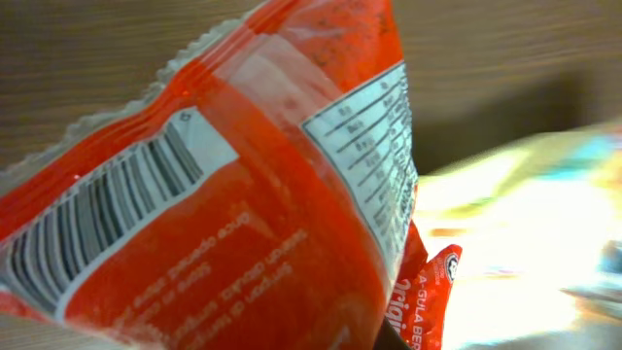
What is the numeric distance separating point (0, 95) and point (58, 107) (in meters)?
0.035

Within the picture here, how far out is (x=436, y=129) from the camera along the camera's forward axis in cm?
21.2

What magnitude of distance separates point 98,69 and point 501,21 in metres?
0.266

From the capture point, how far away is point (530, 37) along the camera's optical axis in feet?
0.699

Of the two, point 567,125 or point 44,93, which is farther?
point 567,125

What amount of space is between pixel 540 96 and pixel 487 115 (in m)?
0.041

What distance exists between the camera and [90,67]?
197mm

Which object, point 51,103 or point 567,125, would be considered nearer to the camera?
point 51,103

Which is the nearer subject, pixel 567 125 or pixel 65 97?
pixel 65 97

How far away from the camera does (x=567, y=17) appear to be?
21.4 cm

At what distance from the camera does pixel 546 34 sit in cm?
21.4

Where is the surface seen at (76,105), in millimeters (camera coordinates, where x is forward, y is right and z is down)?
(197, -150, -45)

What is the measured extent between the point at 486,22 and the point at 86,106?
26.8 centimetres

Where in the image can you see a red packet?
(243,214)

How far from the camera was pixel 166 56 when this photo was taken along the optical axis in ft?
0.653

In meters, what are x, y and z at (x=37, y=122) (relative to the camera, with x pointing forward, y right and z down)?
(0.197, -0.174, -0.034)

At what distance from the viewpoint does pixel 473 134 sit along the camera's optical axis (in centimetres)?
21.4

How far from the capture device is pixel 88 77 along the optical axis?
7.75 inches
